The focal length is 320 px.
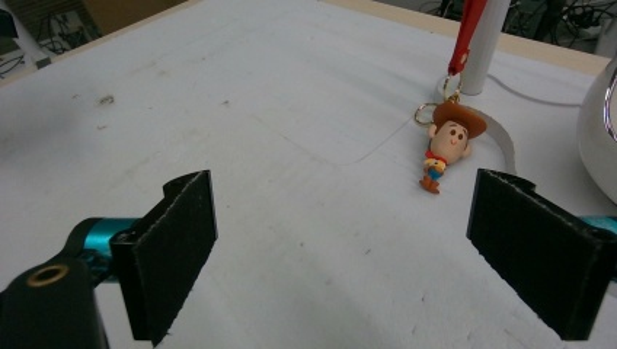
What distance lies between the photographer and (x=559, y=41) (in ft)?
4.592

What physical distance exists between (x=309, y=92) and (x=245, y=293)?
212 mm

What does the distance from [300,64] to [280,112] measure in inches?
3.50

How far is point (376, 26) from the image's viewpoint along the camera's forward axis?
0.408 meters

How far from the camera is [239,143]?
291 millimetres

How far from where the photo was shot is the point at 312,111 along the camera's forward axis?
1.012 ft

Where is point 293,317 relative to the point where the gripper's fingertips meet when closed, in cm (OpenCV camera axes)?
(-1.8, 7.7, 7.1)

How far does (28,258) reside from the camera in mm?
236

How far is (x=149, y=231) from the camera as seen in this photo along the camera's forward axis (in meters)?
0.067

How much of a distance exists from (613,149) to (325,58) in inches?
11.02

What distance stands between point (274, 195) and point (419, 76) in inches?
7.90

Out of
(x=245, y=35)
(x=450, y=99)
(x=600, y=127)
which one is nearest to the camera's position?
(x=600, y=127)

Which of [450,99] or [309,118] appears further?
[309,118]

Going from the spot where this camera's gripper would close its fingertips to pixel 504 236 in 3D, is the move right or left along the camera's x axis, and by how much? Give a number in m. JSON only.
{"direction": "right", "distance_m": 0.044}

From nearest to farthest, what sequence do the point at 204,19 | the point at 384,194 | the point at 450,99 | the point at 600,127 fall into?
1. the point at 600,127
2. the point at 384,194
3. the point at 450,99
4. the point at 204,19

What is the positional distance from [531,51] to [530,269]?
1.265 ft

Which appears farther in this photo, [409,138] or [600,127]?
[409,138]

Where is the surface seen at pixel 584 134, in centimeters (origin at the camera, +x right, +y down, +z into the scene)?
(15.7, -2.2, 17.9)

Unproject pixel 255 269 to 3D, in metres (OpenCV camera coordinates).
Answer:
(-0.034, 0.063, 0.206)

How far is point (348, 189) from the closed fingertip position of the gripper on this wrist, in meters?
0.129

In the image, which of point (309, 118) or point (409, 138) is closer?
point (409, 138)

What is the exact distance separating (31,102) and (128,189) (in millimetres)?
257

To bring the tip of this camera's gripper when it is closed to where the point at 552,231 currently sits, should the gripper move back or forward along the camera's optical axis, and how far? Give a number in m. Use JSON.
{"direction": "back", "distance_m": 0.042}

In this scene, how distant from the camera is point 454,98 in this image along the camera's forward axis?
0.259 metres

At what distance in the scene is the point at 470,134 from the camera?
0.794 feet

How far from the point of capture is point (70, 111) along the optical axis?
37.0 centimetres

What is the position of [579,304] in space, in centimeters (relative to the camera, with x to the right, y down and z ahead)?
(5.6, 2.7, 6.5)
